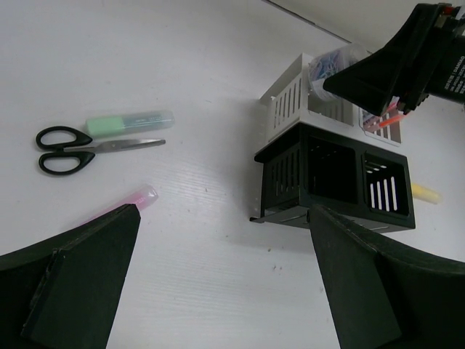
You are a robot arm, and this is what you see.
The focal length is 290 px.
1. The gripper must shift which way to line up with the pale green marker, left or right?
Left, as far as I can tell.
2. fingertips to the pale green marker, forward component along the gripper's axis only in cm?
That'd be 20.8 cm.
